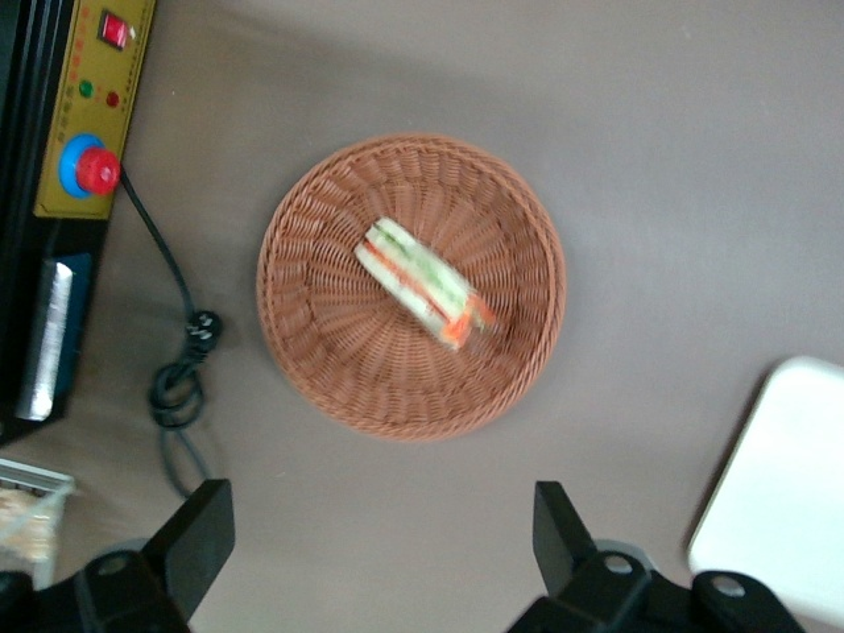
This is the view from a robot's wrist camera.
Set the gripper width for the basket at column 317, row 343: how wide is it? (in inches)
It's about 11.6 inches across.
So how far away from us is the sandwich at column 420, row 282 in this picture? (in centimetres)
It's about 43.6 centimetres away.
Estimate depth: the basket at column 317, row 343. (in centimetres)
It's about 53.2 centimetres away.
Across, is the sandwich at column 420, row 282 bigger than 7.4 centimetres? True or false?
False.
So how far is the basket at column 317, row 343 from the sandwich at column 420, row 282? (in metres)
About 0.155 metres.
